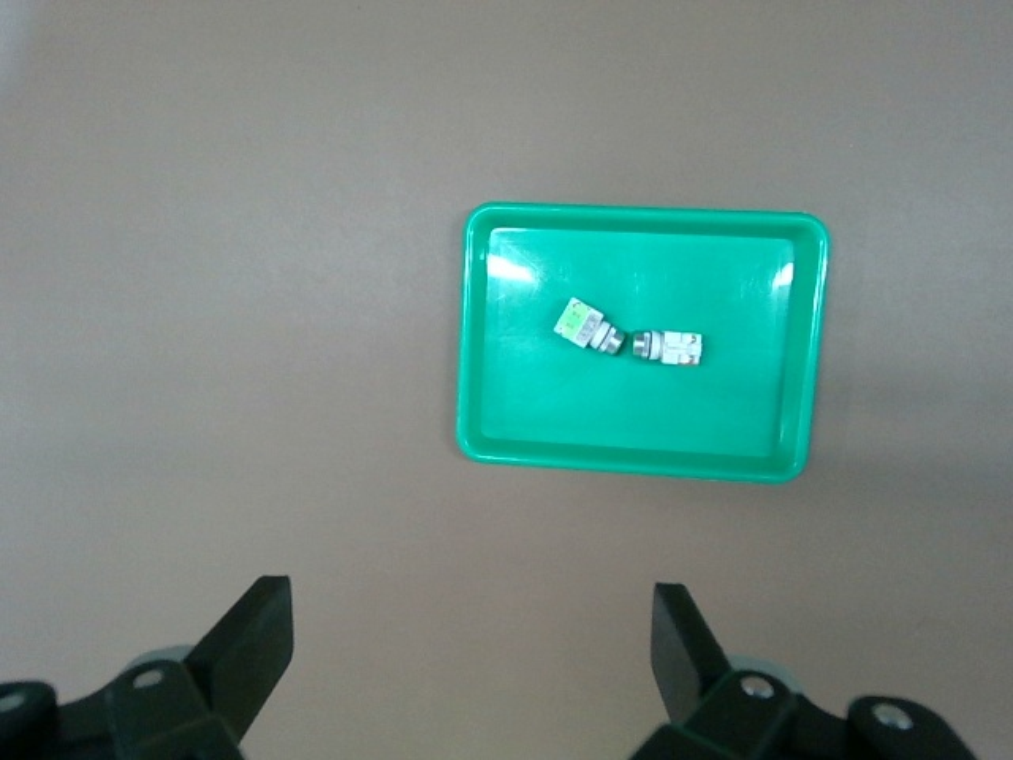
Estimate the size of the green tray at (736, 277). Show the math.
Physical size ≈ 33.6 cm
Opposite edges: (462, 334), (817, 348)
Apparent size = √((817 − 462)² + (348 − 334)²) = 355 px
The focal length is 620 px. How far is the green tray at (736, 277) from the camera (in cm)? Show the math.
Distance = focal length × physical size / apparent size = 620 × 33.6 / 355 = 58.7 cm
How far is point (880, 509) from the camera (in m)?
0.601
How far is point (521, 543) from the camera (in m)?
0.643
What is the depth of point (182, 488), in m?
0.674
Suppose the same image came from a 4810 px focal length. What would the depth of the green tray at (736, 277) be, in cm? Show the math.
Distance = focal length × physical size / apparent size = 4810 × 33.6 / 355 = 455.3 cm
